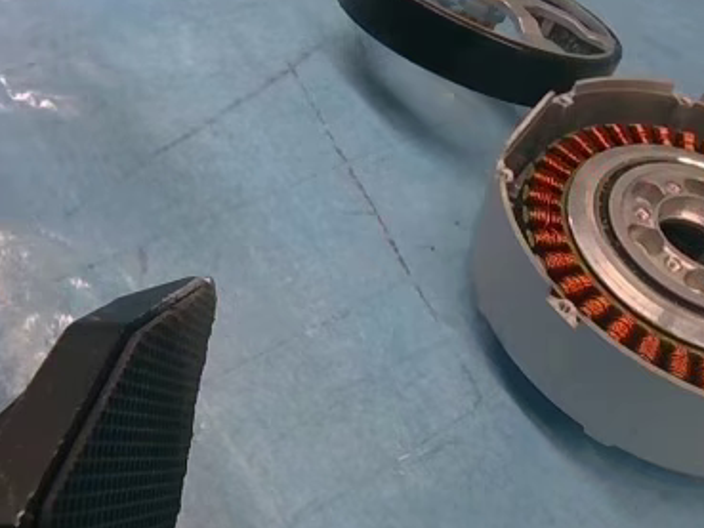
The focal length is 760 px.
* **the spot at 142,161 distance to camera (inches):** 7.3
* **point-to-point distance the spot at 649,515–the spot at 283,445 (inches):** 2.8
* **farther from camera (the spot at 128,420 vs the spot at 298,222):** spot at 298,222
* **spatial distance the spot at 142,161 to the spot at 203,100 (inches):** 1.1
